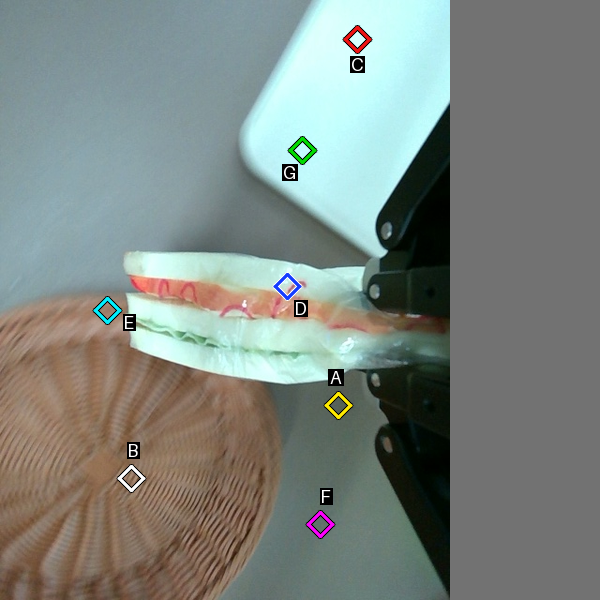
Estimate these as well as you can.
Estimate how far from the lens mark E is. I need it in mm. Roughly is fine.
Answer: 251 mm
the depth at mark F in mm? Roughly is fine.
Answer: 395 mm
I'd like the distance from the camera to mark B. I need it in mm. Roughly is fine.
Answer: 315 mm
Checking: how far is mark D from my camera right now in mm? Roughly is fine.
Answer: 128 mm
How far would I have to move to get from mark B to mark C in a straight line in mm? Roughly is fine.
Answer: 458 mm
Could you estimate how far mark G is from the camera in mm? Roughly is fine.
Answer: 344 mm
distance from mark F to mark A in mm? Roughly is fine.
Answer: 135 mm
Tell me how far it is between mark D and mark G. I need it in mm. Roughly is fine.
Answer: 259 mm
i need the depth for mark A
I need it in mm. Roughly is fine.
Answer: 386 mm
